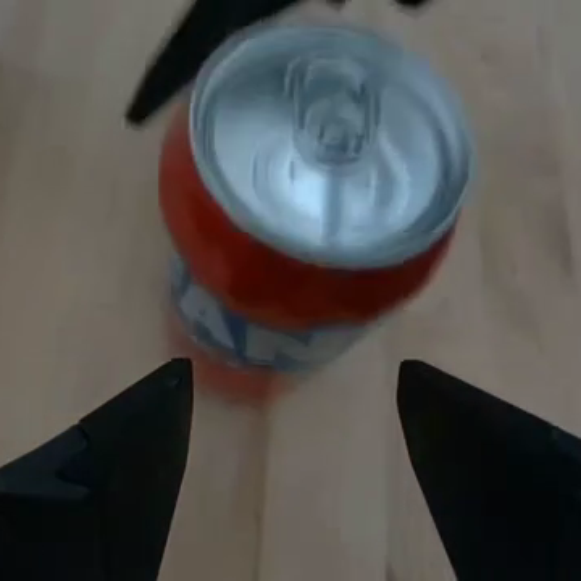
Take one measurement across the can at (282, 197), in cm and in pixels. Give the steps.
Real size ~ 6.5 cm
Edge pixels: (160, 197), (462, 197)
Size in the image = 462 - 160 = 302 px
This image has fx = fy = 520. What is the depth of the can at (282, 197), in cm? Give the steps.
Distance from the camera = focal length * real size / size in the image = 520 * 6.5 / 302 = 11.2 cm
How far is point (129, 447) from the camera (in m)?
0.067
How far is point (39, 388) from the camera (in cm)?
19.3
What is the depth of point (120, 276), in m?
0.212
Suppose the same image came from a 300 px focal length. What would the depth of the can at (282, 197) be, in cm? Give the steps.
Distance from the camera = focal length * real size / size in the image = 300 * 6.5 / 302 = 6.5 cm
